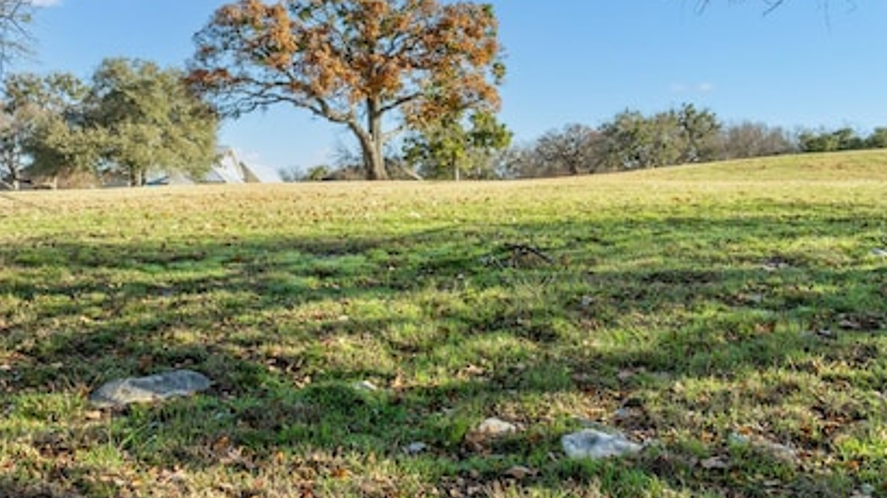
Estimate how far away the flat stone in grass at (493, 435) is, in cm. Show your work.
Edge pixels: (464, 441), (522, 427)
Physical span ≈ 30.2 cm
Apparent span = √((522 - 464)² + (441 - 427)²) = 60 px
Focal length ≈ 790 px
Distance from the camera = focal length × physical span / apparent span = 790 × 30.2 / 60 = 397.6 cm
